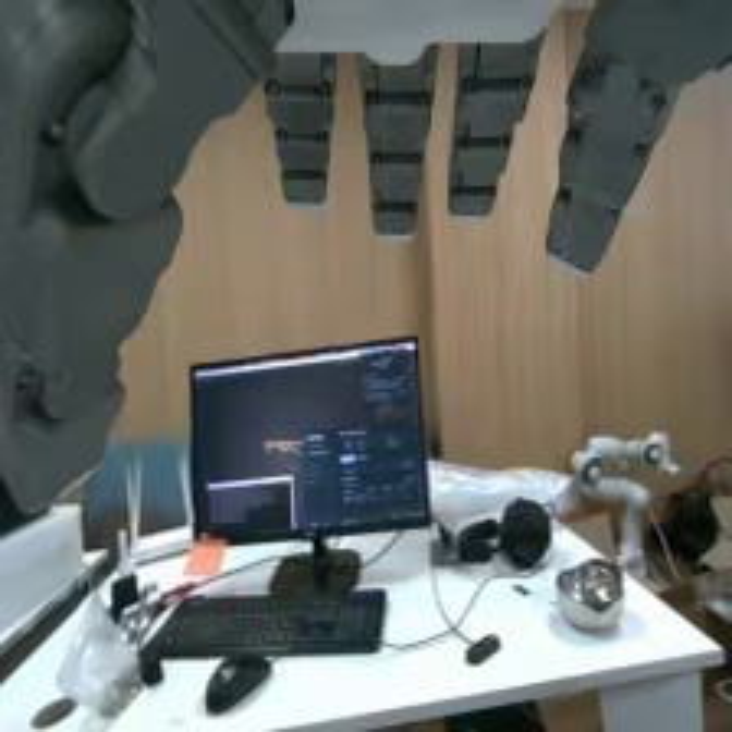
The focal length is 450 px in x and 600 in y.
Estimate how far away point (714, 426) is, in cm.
293.4
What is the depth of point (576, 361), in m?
2.593
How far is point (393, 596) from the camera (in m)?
0.934
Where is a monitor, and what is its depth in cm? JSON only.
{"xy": [315, 446], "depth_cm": 103.5}
